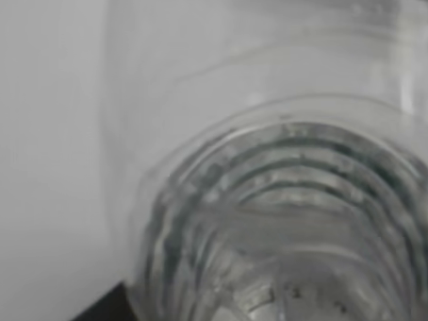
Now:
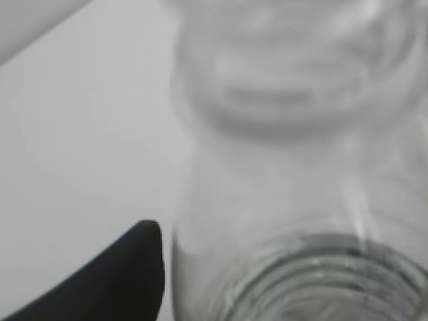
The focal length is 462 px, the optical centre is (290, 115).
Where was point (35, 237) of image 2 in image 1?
out of view
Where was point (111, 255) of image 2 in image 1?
on the gripper
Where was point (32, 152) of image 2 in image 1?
out of view
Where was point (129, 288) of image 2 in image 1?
on the gripper
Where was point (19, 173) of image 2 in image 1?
out of view
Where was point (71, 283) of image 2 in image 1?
on the gripper
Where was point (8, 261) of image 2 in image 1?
out of view
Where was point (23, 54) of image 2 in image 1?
out of view
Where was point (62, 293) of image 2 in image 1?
on the gripper
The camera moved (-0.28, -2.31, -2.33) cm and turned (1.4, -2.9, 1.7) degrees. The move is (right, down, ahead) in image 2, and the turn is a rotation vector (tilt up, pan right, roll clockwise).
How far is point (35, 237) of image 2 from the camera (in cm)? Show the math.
Same point in image 1: out of view, so can't triangulate
Depth by eye ≈ 23.1 cm
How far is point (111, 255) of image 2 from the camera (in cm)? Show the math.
Same point in image 1: it moves with the camera, so can't triangulate
Depth by eye ≈ 9.8 cm
